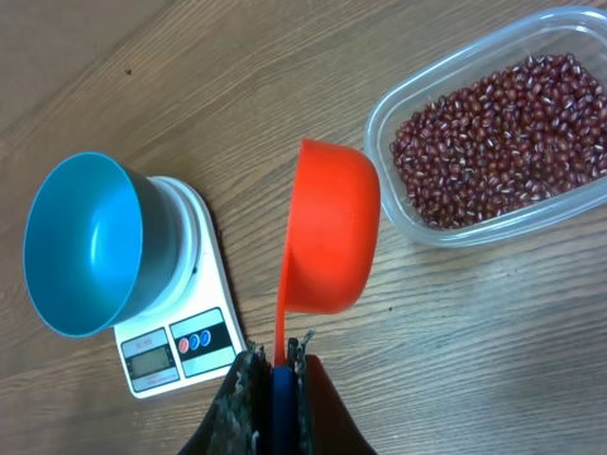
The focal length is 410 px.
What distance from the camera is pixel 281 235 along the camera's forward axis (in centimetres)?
38.9

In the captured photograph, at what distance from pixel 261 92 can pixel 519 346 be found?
1.053ft

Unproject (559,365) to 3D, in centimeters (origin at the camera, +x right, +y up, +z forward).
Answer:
(17.5, -9.5, 28.4)

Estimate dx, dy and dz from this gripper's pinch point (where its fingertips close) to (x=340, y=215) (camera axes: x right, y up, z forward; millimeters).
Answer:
(13, 38, 16)

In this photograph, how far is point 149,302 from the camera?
0.370 m

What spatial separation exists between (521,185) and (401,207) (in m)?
0.077

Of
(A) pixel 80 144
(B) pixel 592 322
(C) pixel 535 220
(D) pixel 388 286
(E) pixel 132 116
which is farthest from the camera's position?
(A) pixel 80 144

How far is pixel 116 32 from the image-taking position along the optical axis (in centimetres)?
51.0

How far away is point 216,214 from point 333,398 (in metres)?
0.369

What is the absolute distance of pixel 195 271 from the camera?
1.308 ft

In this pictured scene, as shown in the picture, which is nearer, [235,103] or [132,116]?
[235,103]

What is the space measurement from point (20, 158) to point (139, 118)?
0.814ft

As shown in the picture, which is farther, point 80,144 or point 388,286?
point 80,144

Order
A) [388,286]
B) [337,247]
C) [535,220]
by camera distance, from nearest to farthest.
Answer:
[337,247], [535,220], [388,286]

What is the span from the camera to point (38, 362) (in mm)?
527

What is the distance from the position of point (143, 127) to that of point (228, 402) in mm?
482

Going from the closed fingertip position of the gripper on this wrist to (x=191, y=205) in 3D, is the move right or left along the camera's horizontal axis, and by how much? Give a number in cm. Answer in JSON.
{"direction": "left", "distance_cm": 10.9}

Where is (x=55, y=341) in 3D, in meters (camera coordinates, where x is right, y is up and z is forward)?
(-0.321, -0.148, 0.518)

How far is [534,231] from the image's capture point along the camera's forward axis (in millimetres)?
299

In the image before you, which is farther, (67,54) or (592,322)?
(67,54)

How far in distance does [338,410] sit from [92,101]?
0.584 meters

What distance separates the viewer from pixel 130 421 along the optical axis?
0.447 metres

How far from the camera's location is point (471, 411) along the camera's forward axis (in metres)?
0.304

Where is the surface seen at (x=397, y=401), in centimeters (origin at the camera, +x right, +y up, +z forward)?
(7.5, -13.8, 32.8)

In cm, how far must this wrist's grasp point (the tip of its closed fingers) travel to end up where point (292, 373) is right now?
1.4

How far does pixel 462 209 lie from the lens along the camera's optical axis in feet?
0.923

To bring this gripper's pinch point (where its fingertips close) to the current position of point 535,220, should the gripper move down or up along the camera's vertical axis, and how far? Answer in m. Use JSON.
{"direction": "up", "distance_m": 0.038}
